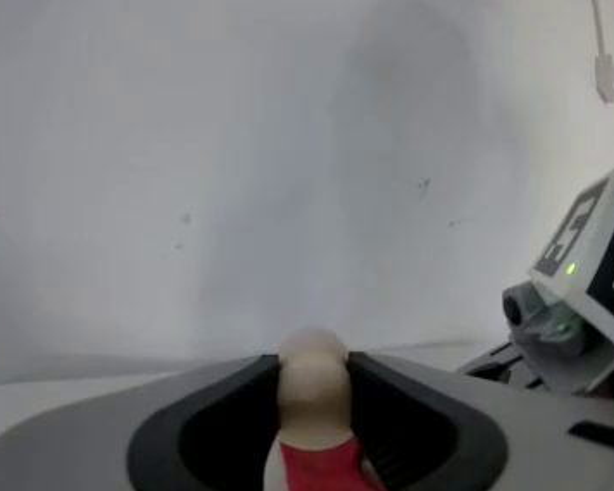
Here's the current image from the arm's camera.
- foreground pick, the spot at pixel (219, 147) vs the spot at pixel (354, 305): spot at pixel (219, 147)
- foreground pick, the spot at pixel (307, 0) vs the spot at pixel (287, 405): spot at pixel (287, 405)
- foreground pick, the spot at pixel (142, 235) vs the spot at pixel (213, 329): spot at pixel (142, 235)
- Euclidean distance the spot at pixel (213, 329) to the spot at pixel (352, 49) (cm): 30
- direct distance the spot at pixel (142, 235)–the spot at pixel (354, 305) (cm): 22
